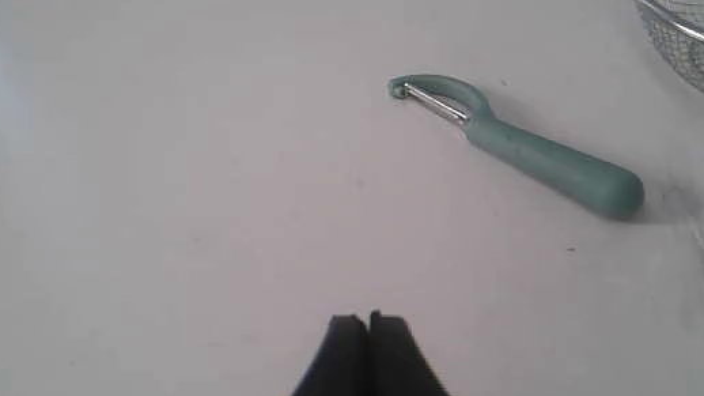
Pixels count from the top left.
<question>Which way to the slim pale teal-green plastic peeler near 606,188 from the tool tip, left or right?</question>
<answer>Right.</answer>
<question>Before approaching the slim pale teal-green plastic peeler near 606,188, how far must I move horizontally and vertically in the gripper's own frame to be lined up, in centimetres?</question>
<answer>Right: 10.9 cm; down: 3.4 cm.</answer>
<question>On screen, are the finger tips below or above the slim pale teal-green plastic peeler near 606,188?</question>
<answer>Below.</answer>
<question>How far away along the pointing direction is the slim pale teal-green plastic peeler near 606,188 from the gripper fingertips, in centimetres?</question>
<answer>About 17.8 cm.</answer>
